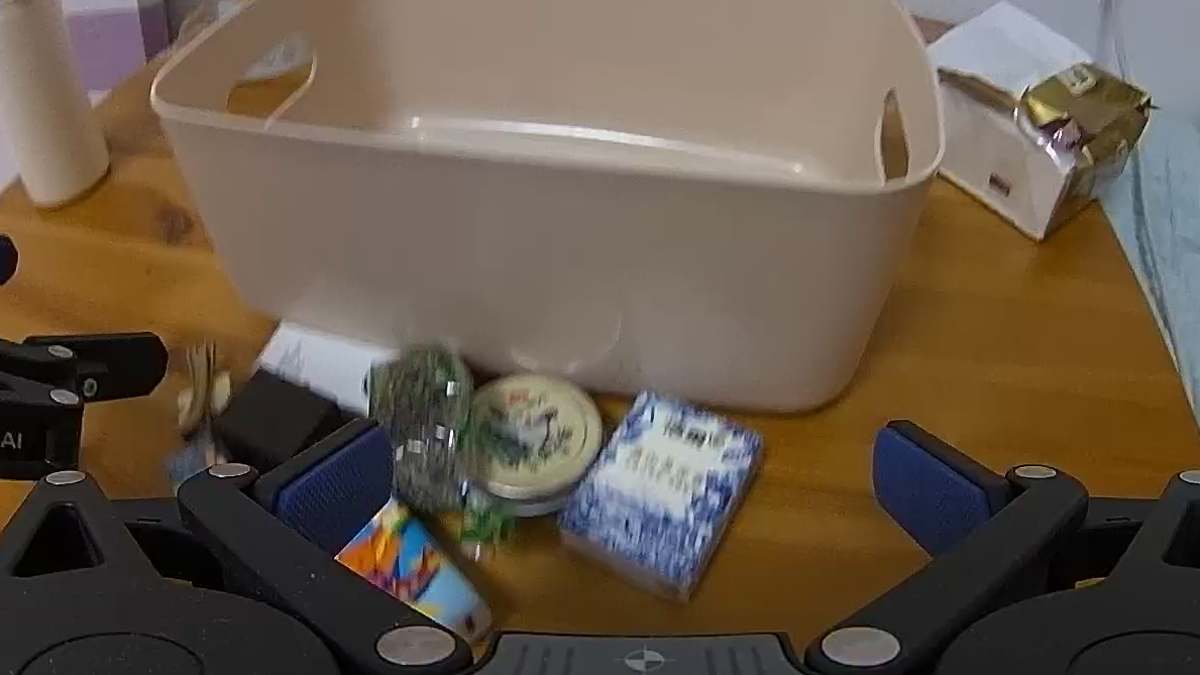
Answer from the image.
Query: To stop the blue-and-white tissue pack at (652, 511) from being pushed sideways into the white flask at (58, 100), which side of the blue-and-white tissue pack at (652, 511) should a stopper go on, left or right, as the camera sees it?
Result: Left
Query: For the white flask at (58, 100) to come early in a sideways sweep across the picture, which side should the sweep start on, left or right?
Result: Left
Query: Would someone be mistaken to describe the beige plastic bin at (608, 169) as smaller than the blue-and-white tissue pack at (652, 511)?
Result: Yes
